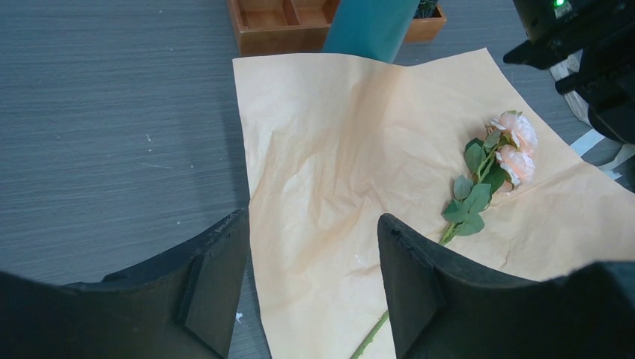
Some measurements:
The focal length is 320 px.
How far is the rose at (512, 123) displaced sideways from the gripper fingers? Measure in centimetres. Digits only. Use signs: + is right.

27.7

Depth to the rose at (512, 123), please. Measure in centimetres. Digits only.

45.2

